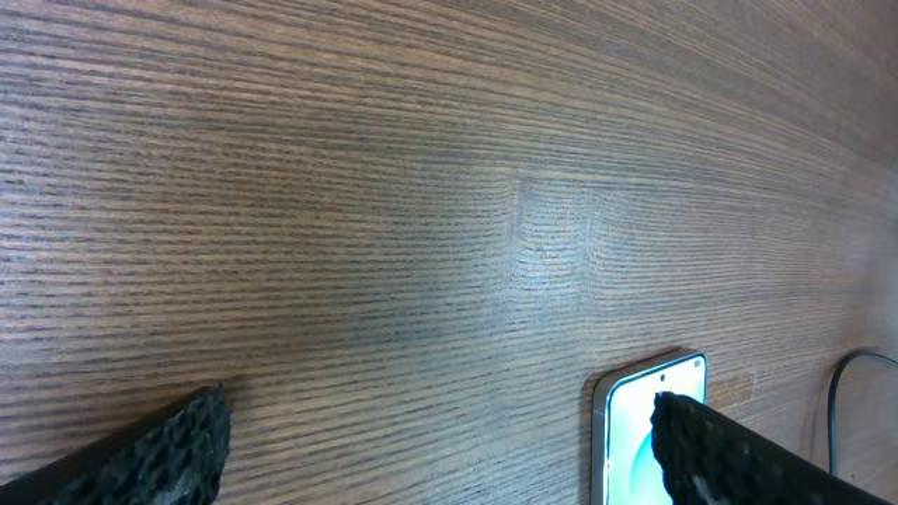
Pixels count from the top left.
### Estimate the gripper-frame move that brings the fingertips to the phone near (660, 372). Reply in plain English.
Go 8.9 cm to the right, 5.6 cm down and 7.8 cm forward.

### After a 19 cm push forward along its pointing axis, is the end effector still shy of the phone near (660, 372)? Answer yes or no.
no

